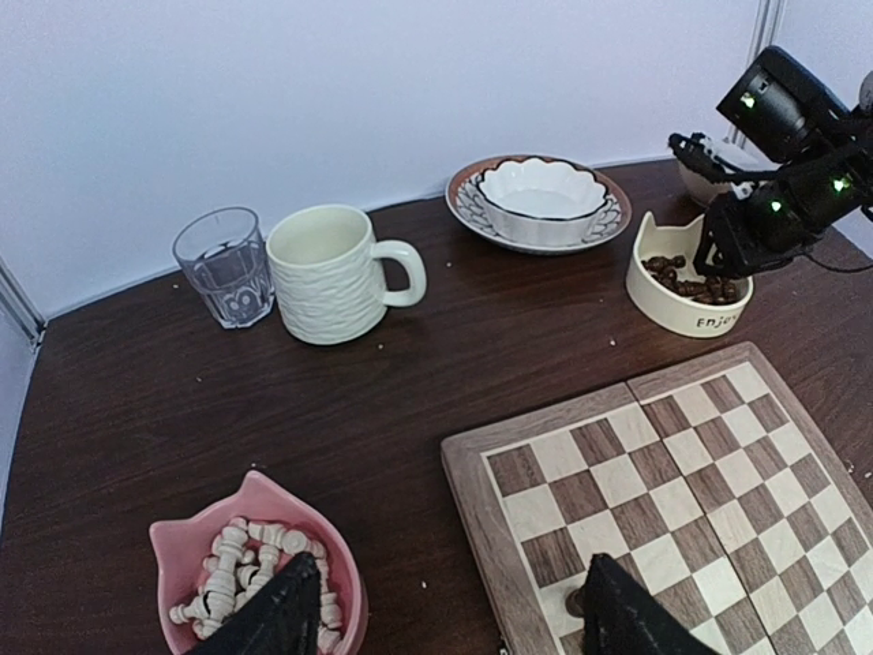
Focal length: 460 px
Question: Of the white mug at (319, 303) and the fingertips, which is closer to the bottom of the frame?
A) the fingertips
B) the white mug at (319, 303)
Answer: A

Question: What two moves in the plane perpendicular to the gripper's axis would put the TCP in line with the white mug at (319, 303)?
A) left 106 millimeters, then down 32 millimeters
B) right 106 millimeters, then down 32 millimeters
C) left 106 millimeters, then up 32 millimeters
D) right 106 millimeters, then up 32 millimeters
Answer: A

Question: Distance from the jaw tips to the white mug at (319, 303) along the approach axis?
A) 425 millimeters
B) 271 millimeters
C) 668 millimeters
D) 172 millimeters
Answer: B

